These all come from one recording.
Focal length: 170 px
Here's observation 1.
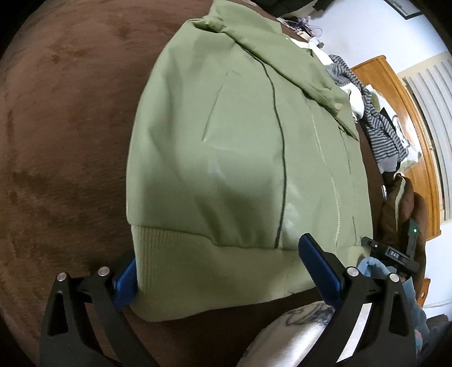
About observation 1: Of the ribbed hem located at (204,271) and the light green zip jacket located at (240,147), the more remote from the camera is the light green zip jacket.
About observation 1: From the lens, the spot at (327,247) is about 6.9 inches away.
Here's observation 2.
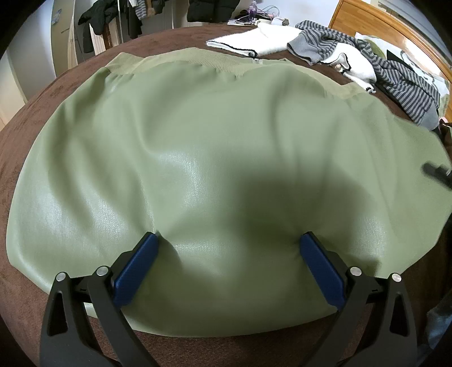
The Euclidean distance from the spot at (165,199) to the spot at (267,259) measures 3.0 inches.
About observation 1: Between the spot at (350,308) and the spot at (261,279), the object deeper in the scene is the spot at (261,279).
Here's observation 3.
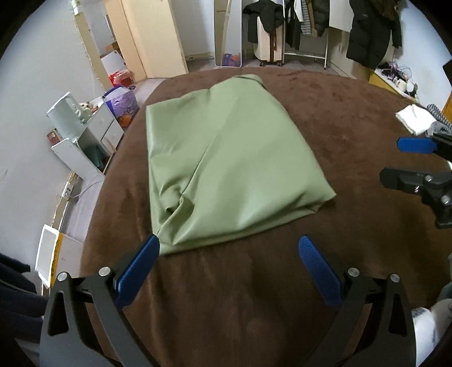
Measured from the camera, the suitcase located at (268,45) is 52.4 inches away.
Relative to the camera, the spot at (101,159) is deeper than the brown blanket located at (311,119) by 24.5 inches.
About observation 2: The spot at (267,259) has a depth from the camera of 4.0 inches.
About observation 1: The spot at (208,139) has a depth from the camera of 4.9 inches.
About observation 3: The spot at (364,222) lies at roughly 7.1 inches from the camera.
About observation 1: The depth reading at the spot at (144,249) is 2.9 inches.
